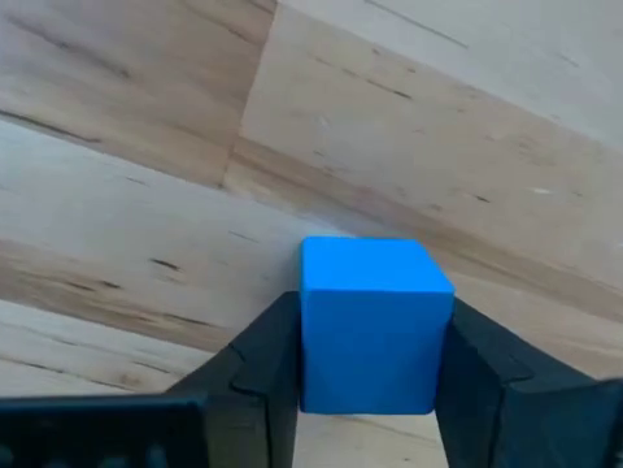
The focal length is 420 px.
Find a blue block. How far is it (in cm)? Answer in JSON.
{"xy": [377, 287], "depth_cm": 8.3}
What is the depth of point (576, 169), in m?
0.11
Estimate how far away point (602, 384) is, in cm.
4.3
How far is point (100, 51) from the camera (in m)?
0.09
